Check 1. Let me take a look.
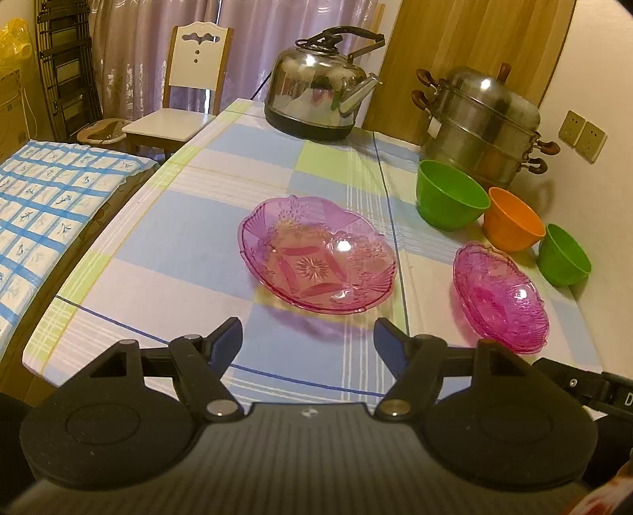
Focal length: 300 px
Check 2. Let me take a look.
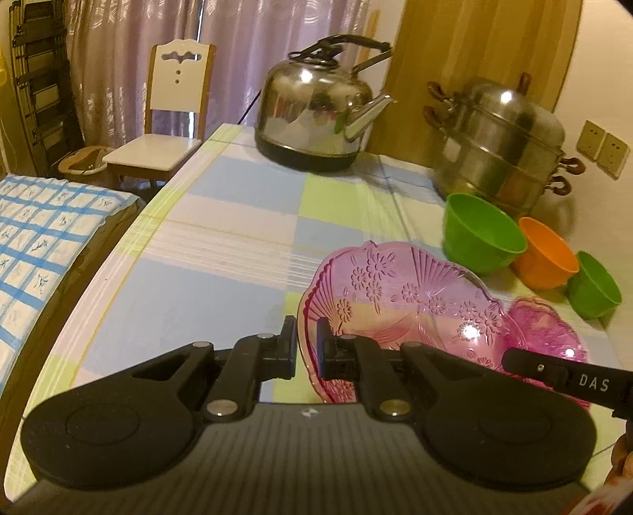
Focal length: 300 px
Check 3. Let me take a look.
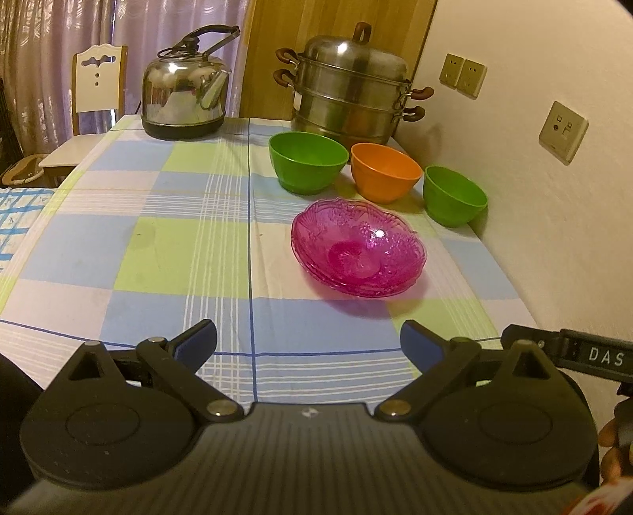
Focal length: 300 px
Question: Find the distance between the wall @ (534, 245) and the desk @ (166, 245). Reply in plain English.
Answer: About 596 mm apart.

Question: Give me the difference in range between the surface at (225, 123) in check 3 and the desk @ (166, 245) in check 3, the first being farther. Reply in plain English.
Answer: Roughly 357 mm farther from the camera.

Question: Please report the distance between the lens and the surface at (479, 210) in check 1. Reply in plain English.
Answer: I'd estimate 417 mm.

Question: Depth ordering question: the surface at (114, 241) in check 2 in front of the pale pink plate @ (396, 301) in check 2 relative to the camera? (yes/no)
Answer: No

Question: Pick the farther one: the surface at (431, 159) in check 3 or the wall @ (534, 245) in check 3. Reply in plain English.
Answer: Farther: the surface at (431, 159) in check 3

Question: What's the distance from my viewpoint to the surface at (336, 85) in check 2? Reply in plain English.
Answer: 455 mm from the camera.

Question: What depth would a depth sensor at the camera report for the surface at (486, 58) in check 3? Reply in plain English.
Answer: About 470 mm.

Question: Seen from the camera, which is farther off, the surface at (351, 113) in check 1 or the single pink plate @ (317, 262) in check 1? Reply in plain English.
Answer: The surface at (351, 113) in check 1 is further.

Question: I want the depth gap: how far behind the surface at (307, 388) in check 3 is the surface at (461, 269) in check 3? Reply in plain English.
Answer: 187 mm.

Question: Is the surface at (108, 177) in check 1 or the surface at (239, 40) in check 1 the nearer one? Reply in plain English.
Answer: That would be the surface at (108, 177) in check 1.

